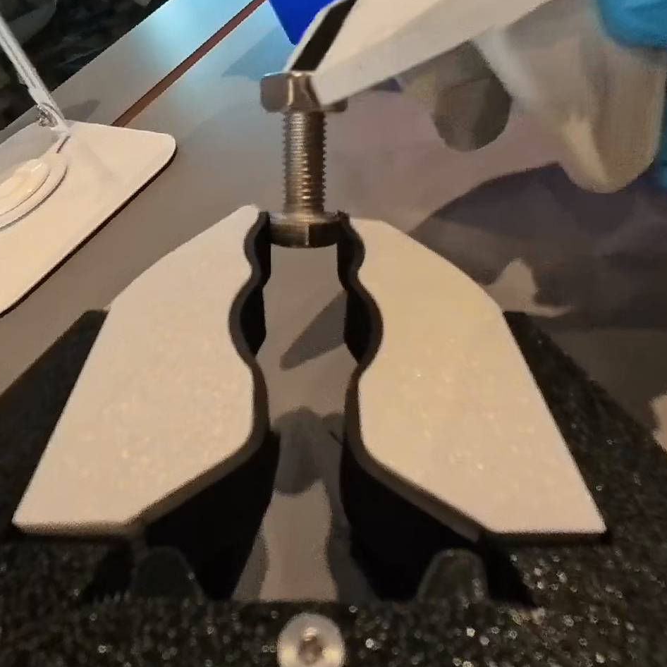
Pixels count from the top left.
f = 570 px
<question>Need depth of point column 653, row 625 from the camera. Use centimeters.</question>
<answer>6.2</answer>
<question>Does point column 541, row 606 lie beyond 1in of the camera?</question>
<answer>Yep</answer>
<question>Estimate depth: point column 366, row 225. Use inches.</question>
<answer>4.6</answer>
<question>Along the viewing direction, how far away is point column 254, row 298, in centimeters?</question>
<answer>10.1</answer>
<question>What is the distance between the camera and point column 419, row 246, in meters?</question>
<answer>0.111</answer>
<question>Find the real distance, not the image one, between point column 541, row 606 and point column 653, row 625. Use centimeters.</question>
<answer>1.0</answer>
